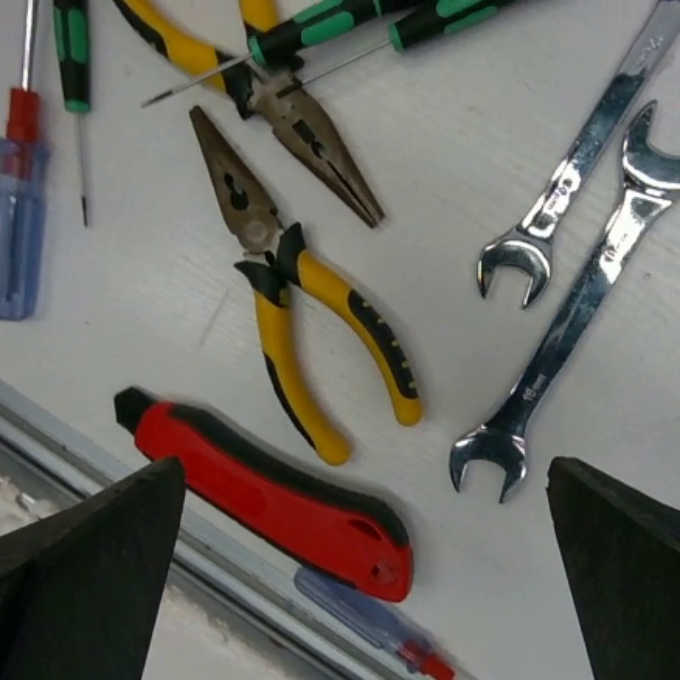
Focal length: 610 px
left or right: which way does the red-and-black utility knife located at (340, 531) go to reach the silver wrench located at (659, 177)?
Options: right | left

right

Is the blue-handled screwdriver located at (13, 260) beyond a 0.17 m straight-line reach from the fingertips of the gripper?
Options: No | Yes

Yes

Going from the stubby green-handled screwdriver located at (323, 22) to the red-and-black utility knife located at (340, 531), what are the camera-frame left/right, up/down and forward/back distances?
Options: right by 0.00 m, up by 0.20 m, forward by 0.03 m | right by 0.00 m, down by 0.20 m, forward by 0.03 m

right by 0.00 m, down by 0.20 m, forward by 0.03 m

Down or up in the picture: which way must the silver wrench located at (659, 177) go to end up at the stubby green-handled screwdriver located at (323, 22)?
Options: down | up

up

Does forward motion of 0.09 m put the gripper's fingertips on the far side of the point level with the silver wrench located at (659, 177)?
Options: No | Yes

No

